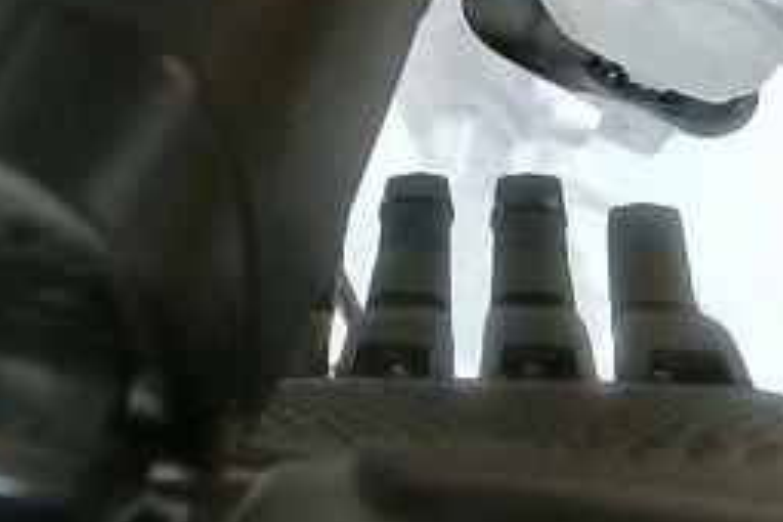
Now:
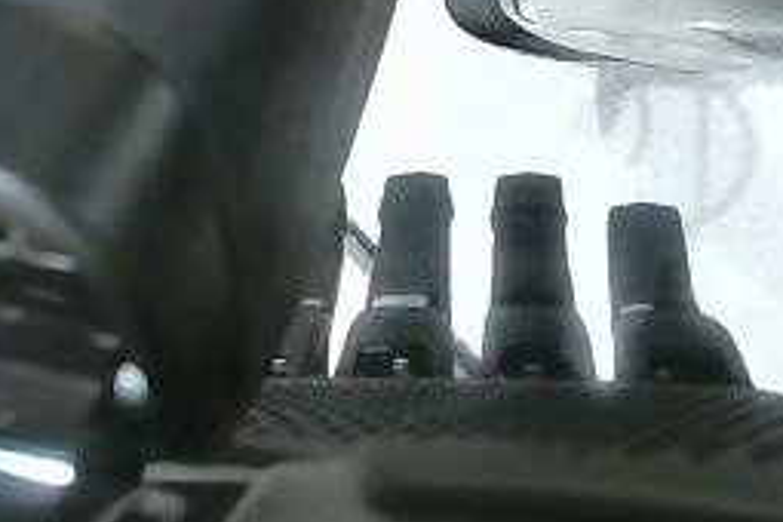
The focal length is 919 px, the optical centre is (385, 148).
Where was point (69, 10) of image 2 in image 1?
moved
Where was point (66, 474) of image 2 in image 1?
moved
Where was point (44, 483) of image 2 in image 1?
moved
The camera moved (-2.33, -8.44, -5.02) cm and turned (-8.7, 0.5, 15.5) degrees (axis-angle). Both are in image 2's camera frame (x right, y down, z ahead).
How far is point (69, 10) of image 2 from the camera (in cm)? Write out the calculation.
Match in image 1: it moved, so can't triangulate
Depth by eye ~ 4.7 cm
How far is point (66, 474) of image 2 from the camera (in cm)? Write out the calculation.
Match in image 1: it moved, so can't triangulate
Depth by eye ~ 4.8 cm
